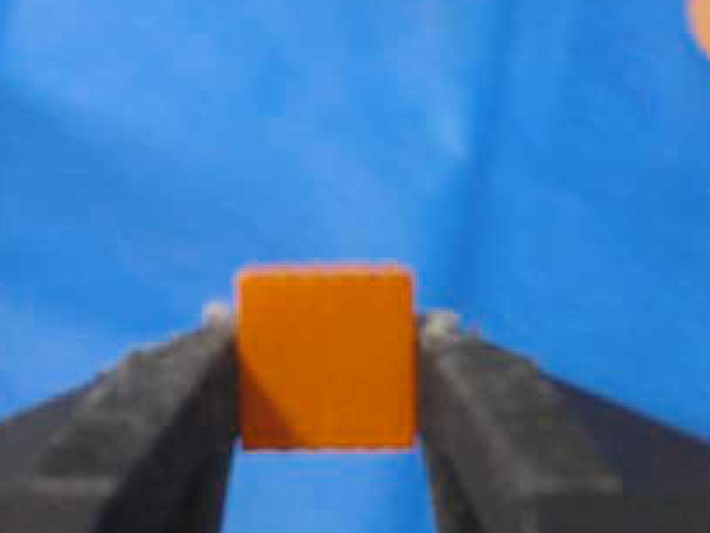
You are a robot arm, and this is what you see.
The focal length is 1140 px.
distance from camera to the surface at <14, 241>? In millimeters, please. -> 397 mm
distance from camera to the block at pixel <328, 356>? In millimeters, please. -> 155 mm
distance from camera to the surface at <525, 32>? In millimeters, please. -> 407 mm
